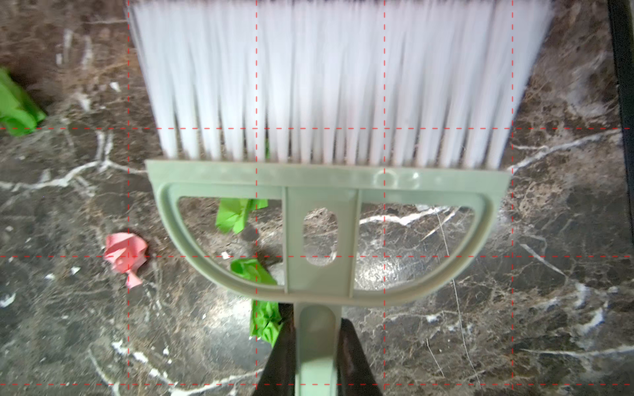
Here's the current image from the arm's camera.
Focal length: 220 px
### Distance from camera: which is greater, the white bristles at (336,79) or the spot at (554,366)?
the spot at (554,366)

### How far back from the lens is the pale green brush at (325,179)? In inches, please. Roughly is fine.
3 inches

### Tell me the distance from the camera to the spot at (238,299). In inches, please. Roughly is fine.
8 inches

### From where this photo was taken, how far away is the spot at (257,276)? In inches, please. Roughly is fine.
7 inches

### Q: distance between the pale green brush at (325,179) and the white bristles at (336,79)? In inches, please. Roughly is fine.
1 inch

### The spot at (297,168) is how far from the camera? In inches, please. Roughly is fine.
3 inches

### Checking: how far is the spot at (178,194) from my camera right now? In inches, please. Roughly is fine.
3 inches

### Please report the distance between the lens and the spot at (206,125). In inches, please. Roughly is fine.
3 inches

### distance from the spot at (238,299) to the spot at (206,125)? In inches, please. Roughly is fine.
7 inches

